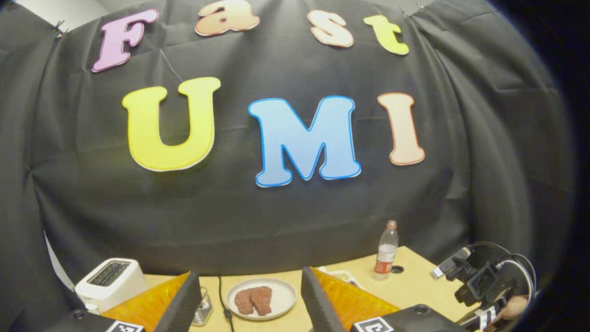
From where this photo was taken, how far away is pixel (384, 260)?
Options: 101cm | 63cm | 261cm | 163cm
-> 63cm
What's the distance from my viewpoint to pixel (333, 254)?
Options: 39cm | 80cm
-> 80cm
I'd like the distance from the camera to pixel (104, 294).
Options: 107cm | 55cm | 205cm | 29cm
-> 29cm
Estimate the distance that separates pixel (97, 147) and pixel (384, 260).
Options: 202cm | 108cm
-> 108cm
